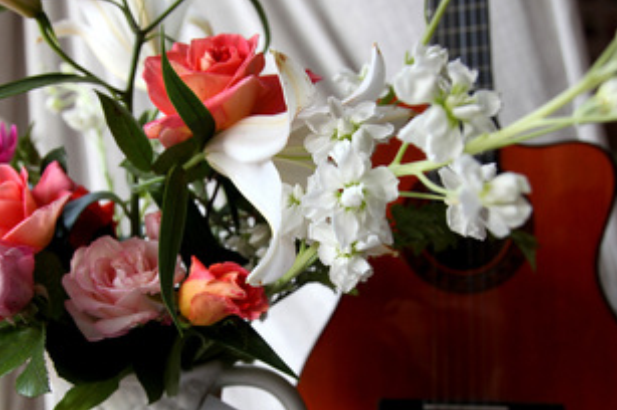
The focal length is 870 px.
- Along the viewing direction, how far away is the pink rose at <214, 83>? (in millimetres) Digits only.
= 542
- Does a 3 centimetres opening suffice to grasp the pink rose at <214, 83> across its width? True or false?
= False.
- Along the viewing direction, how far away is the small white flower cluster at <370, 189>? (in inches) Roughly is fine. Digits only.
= 18
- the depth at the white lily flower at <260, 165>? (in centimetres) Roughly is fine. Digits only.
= 52
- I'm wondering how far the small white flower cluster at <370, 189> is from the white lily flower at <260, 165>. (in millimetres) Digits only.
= 87
